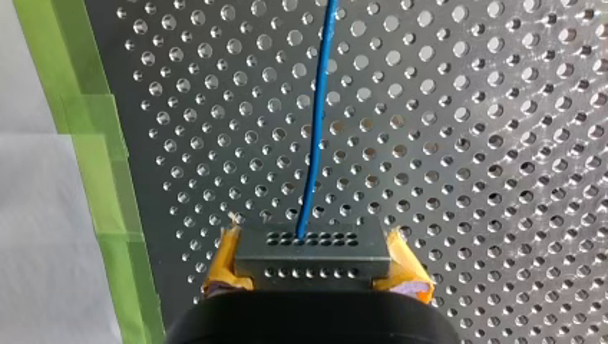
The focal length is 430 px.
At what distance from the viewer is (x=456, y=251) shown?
310mm

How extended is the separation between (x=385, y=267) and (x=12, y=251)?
38.1 cm

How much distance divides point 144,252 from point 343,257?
0.899ft

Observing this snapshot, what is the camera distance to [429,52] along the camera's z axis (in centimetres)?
26.8

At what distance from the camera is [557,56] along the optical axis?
25.8cm

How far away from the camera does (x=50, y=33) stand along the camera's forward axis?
11.51 inches

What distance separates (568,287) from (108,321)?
0.369 metres

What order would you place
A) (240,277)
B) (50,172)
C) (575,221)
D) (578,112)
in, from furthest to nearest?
(50,172), (575,221), (578,112), (240,277)

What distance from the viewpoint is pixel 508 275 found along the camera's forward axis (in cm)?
31.2

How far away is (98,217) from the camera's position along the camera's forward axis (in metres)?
0.339

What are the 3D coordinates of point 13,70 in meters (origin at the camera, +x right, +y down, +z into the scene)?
(-0.207, -0.080, 0.306)

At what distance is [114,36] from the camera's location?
287mm

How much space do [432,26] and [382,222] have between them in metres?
0.134

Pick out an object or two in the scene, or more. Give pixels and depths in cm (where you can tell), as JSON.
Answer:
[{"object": "table", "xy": [465, 144], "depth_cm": 28.5}, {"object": "blue cable", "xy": [317, 135]}, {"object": "green tape", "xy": [92, 144], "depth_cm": 31.7}, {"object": "connector", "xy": [309, 252], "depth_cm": 11.4}]

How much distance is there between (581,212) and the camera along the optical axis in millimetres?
289

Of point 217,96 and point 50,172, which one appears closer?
point 217,96

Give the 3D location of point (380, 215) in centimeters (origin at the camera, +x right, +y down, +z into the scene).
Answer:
(5.4, 2.3, 30.8)

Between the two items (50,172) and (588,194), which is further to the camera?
(50,172)
